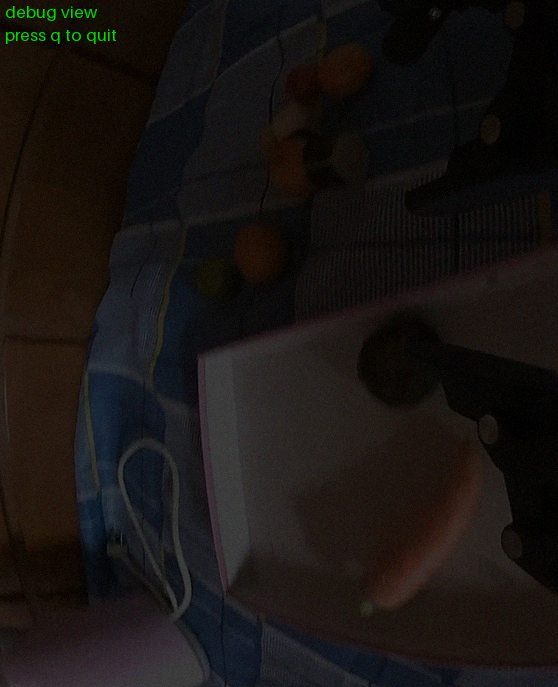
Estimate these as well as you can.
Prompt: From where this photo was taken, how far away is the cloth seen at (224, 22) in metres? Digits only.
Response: 0.348

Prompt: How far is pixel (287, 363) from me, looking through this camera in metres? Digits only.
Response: 0.255

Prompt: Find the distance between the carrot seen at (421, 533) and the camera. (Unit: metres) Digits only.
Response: 0.158

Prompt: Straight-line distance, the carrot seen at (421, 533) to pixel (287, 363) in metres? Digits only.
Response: 0.137

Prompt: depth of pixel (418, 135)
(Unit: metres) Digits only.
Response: 0.192

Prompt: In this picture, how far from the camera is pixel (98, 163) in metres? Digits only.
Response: 0.445

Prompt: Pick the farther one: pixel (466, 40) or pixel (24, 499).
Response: pixel (24, 499)

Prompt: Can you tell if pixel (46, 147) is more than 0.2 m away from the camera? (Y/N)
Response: Y

